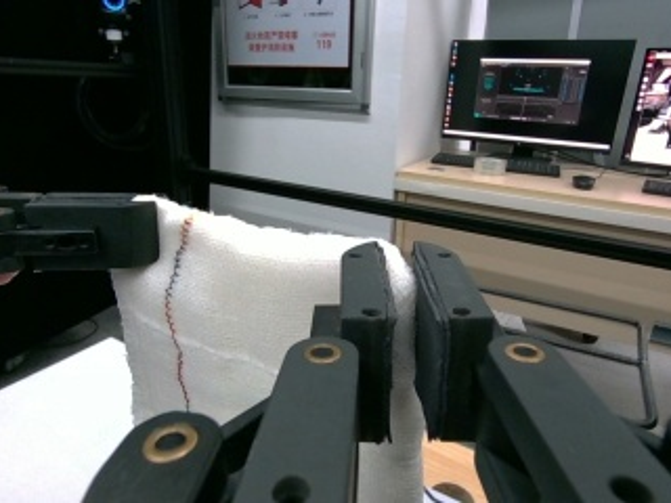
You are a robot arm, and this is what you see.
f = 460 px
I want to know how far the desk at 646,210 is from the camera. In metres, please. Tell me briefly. The desk at 646,210 sits 1.14 m from the camera.
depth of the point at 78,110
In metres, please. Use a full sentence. By my estimate, the point at 78,110 is 1.40 m from the camera.
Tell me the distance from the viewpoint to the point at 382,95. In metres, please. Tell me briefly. The point at 382,95 is at a depth of 1.41 m.
